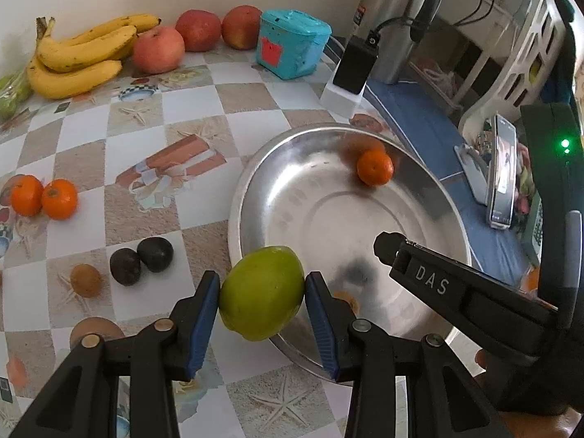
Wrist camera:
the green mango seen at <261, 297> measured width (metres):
0.05
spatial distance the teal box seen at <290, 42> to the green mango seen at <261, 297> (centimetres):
30
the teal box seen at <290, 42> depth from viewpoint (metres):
0.26
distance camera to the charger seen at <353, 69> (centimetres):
25
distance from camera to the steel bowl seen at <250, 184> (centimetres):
19
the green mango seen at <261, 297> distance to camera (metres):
0.10
